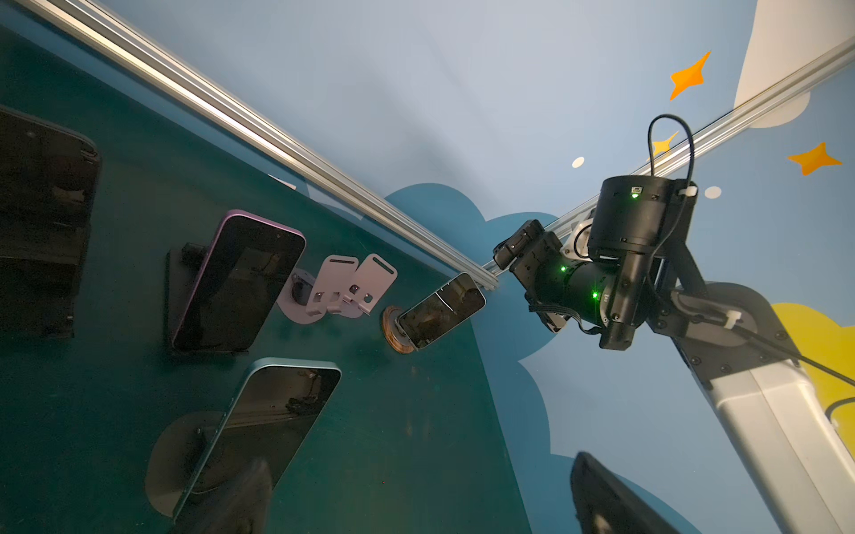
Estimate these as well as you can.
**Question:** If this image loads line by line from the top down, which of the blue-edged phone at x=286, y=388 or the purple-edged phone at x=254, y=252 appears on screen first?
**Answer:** the purple-edged phone

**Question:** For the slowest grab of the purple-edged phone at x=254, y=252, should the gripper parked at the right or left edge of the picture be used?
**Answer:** right

